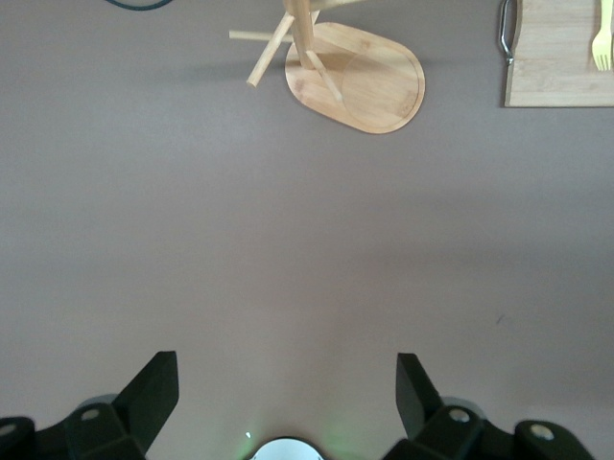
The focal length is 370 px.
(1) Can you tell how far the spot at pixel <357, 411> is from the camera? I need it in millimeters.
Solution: 706 mm.
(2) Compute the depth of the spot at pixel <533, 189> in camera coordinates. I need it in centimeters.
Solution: 60.5 cm.
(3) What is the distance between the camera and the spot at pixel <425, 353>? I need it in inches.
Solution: 26.5 in.
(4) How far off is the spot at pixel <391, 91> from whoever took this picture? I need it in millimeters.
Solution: 571 mm.
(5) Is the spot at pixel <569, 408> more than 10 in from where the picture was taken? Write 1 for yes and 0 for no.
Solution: 1
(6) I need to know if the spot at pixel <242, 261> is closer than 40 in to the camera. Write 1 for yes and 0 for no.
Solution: 1
